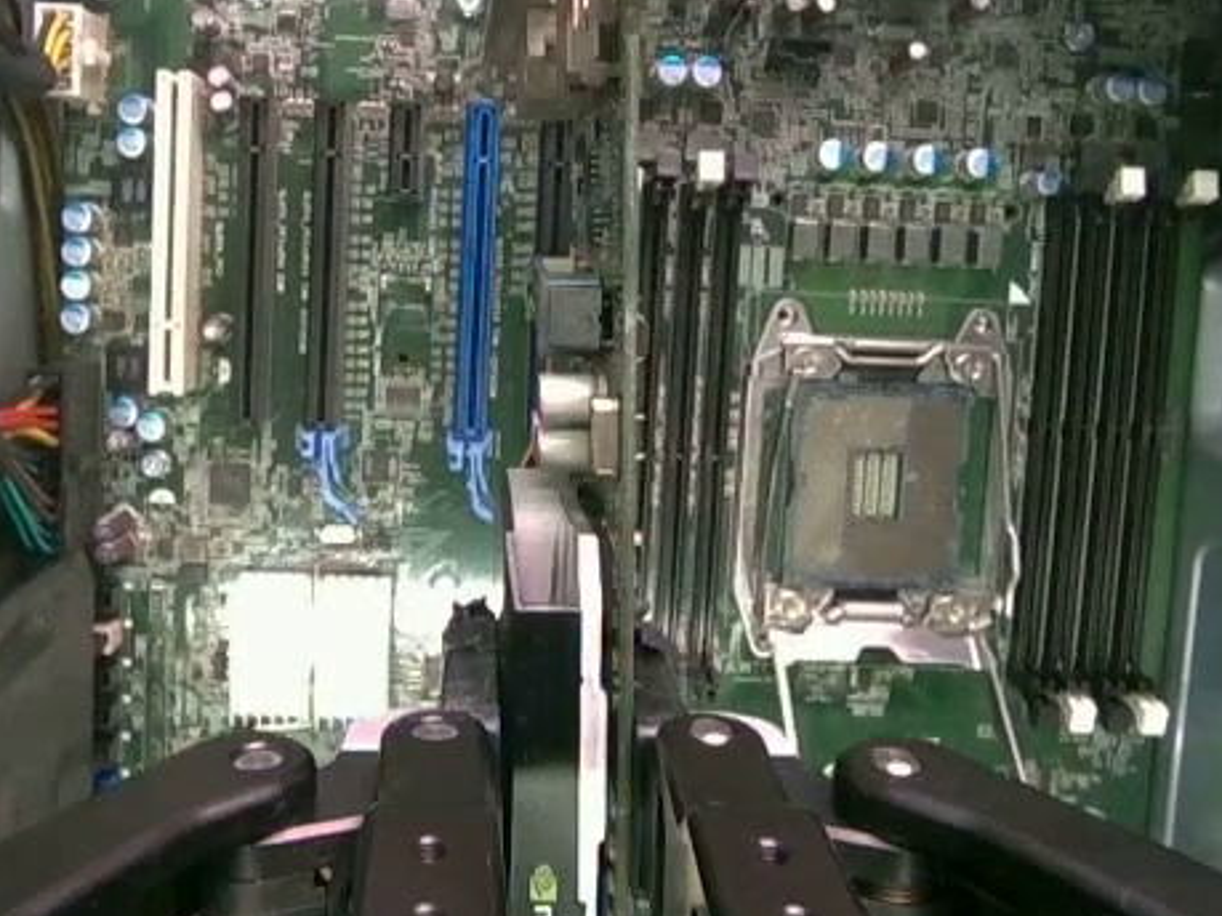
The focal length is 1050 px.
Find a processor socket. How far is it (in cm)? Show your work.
Position in the image: (863, 475)
Edge pixels: (871, 645), (886, 339)
Span in the image = sqrt((886 - 871)**2 + (645 - 339)**2) = 306 px
Real span ~ 8.6 cm
Distance = focal length * real span / span in the image = 1050 * 8.6 / 306 = 29.5 cm
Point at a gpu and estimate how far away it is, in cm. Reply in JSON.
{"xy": [563, 736], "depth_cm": 11.9}
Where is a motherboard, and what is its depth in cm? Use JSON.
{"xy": [933, 17], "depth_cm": 29.0}
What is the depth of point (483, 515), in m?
0.29
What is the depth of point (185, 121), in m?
0.28
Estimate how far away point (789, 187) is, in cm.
29.3
